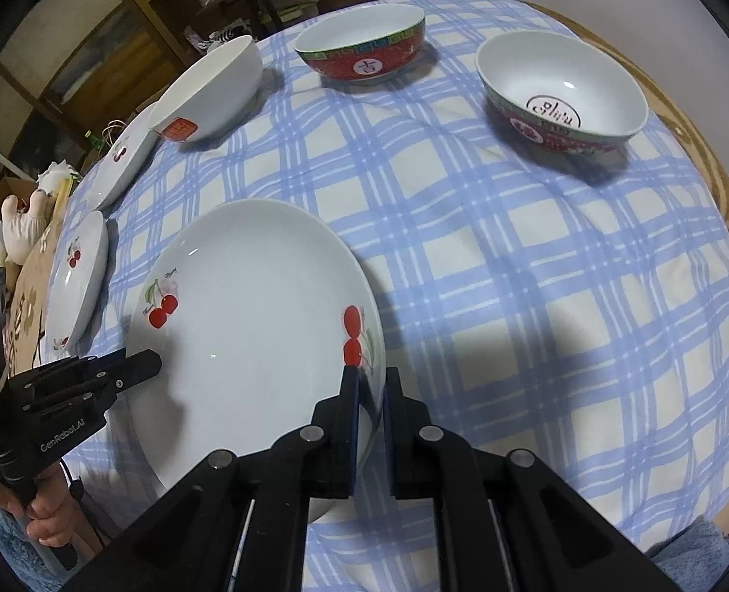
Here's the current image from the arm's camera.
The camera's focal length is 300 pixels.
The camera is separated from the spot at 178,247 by 17 cm.
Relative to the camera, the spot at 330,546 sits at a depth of 12 cm.
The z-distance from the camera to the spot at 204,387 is 16 cm.
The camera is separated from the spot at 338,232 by 17 cm.
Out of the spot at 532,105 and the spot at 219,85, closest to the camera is the spot at 532,105.
